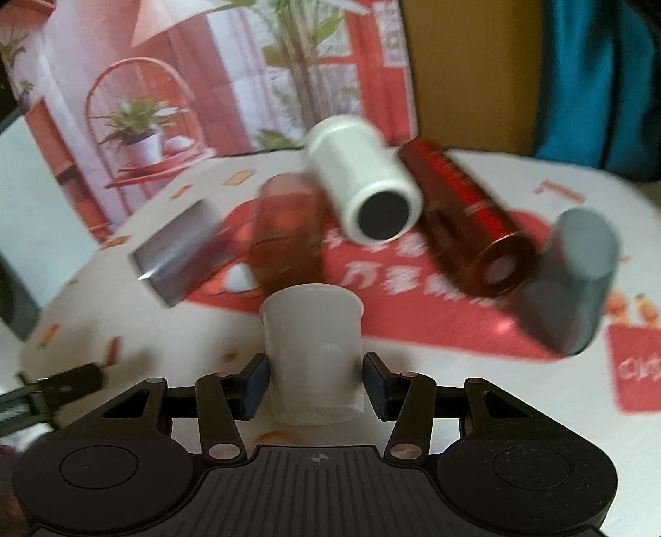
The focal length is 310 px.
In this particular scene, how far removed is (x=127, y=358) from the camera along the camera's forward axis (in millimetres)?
246

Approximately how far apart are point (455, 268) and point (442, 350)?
0.221 feet

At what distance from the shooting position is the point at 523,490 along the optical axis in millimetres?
38

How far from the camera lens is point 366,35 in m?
0.455

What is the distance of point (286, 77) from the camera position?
55.1 centimetres

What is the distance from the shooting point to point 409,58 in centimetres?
47.6

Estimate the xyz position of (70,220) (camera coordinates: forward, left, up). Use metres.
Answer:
(1.176, 1.299, 0.354)

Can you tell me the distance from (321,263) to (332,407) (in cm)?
13.2

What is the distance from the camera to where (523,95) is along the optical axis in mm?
327

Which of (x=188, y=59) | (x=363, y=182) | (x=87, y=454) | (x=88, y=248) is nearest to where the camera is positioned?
(x=87, y=454)

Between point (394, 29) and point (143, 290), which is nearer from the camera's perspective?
point (143, 290)

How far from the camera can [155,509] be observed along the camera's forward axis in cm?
3.6

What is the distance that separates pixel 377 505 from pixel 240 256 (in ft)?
0.967

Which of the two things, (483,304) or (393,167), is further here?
(393,167)

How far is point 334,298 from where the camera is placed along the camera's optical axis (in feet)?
0.480

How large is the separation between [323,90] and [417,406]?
66.9cm

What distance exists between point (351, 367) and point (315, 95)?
63.2 cm

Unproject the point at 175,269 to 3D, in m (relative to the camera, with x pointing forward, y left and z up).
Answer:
(0.261, 0.134, 0.018)

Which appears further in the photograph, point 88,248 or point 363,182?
point 88,248

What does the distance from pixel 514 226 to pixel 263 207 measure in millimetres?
197

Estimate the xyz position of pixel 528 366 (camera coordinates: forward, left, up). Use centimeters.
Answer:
(17.2, -14.1, -5.3)

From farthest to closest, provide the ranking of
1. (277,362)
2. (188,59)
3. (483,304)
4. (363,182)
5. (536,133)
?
1. (188,59)
2. (536,133)
3. (363,182)
4. (483,304)
5. (277,362)

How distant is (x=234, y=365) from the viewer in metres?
0.223
